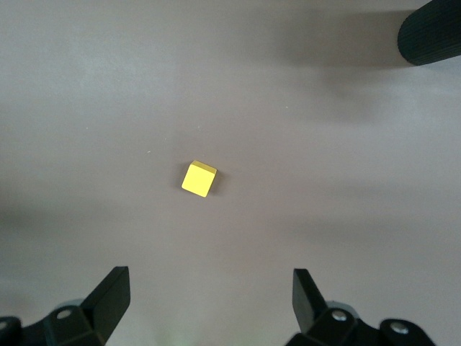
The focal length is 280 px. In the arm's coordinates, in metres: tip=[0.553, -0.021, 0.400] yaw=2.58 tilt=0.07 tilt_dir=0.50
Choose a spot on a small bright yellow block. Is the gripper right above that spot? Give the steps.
Small bright yellow block: at (200, 174)
Where the gripper would land: (232, 167)
Offset right in the image ≈ -0.056 m
Offset up in the image ≈ -0.005 m
Image right, in the arm's axes = (cos(yaw), sin(yaw)) = (cos(2.58), sin(2.58)) = (-0.846, 0.533)
Image up, in the arm's axes = (-sin(yaw), cos(yaw)) = (-0.533, -0.846)
Move = offset right × image right + offset up × image up = -0.056 × (-0.846, 0.533) + (-0.005) × (-0.533, -0.846) = (0.050, -0.026) m
New position = tip + move = (0.553, -0.021) + (0.050, -0.026) = (0.603, -0.047) m
Distance to move = √(0.050² + (-0.026)²) = 0.056 m
Lined up (within 0.02 m)? 0.056 ≥ 0.02, so no
